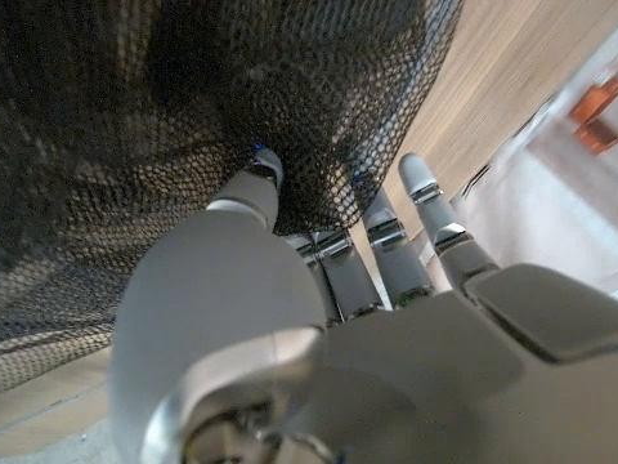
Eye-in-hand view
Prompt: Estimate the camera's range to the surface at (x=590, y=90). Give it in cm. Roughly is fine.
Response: Estimated at 31 centimeters.

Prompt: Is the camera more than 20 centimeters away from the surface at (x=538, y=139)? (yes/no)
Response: Yes

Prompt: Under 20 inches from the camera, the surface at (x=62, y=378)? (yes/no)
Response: Yes

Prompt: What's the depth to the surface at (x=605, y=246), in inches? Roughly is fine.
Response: Close to 13 inches.

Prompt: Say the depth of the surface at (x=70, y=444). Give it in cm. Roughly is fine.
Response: Depth: 51 centimeters.

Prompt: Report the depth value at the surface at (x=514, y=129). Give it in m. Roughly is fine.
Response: 0.37 meters.

